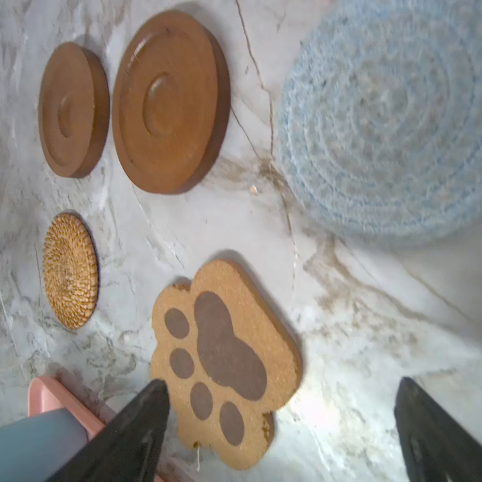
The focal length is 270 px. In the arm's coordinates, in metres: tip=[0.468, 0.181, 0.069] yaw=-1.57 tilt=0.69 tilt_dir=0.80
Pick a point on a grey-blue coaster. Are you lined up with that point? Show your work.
Grey-blue coaster: pixel (407, 121)
Where the gripper would land if lowered straight down: (332, 346)
Offset right in the picture ~ 0.035 m
Offset up in the picture ~ 0.095 m
Picture right, in the arm's axes = (cos(yaw), sin(yaw)) = (cos(-1.57), sin(-1.57)) = (0.001, -1.000)
Picture up, in the arm's axes = (-sin(yaw), cos(yaw)) = (1.000, 0.001)
Move = offset right * picture right + offset up * picture up = 0.035 * (0.001, -1.000) + 0.095 * (1.000, 0.001) = (0.095, -0.035) m
Target = tip + move = (0.468, 0.181) + (0.095, -0.035) = (0.563, 0.146) m
Distance to move = sqrt(0.095**2 + (-0.035)**2) = 0.101 m
Lined up (within 0.02 m)? 0.101 >= 0.02, so no
